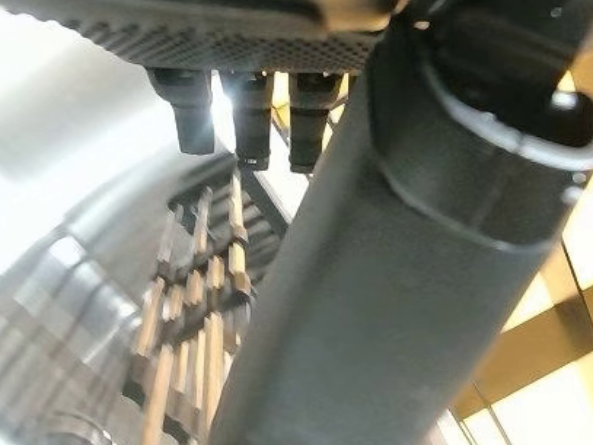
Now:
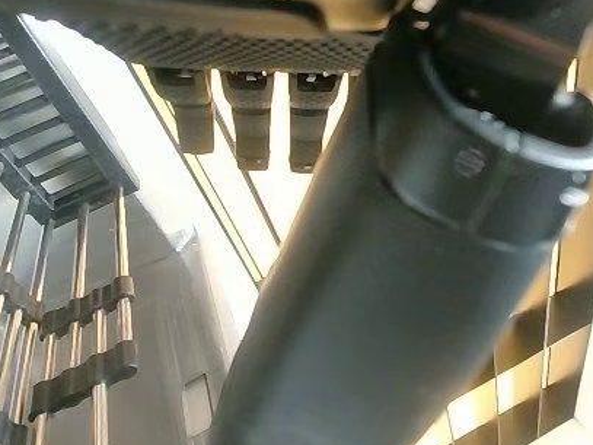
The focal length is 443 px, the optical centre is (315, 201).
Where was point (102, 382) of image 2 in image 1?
out of view
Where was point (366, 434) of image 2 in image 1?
on the gripper
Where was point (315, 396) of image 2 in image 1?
on the gripper
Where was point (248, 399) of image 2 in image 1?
on the gripper
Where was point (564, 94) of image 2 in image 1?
on the gripper
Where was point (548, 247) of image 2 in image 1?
on the gripper
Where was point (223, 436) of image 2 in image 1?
on the gripper
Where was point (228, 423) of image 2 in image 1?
on the gripper
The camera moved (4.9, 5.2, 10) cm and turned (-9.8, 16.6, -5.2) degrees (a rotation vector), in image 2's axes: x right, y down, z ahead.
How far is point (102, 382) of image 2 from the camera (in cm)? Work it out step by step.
Same point in image 1: out of view, so can't triangulate
Depth by eye ≈ 25.9 cm
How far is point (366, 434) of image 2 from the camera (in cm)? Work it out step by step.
Same point in image 1: it moves with the camera, so can't triangulate
Depth by eye ≈ 7.3 cm
